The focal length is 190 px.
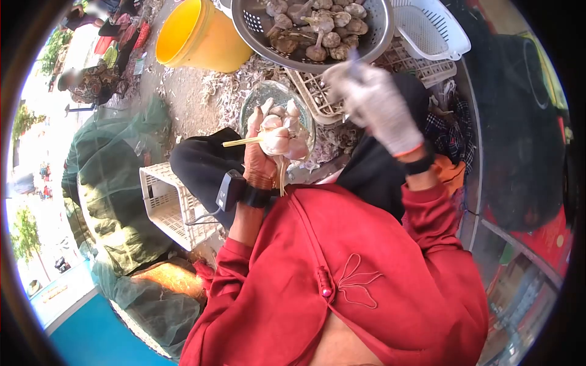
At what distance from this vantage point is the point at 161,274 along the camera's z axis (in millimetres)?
1076

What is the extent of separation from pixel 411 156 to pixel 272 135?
0.677 feet

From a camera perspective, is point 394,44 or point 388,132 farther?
point 394,44

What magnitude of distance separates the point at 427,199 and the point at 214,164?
0.441 meters

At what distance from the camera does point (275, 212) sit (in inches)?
13.45

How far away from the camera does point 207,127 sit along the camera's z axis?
94.6 centimetres

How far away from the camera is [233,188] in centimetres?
29.1

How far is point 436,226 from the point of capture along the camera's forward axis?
9.20 inches

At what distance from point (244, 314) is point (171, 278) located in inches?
56.21

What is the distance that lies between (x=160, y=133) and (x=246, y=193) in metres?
1.333

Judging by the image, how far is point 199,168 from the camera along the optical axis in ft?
1.335

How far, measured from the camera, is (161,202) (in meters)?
1.097

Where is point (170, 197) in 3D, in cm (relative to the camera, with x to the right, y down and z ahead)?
(-92.9, 8.4, 120.1)

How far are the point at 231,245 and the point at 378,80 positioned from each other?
356 mm

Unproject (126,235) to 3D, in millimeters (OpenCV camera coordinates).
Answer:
(-1197, 351, 905)

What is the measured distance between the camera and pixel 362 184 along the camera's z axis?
1.183 feet

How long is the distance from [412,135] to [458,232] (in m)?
0.846

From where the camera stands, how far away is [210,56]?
1.944ft

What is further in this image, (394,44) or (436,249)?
(394,44)

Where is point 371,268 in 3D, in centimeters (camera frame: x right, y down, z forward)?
(9.6, 10.0, 20.1)
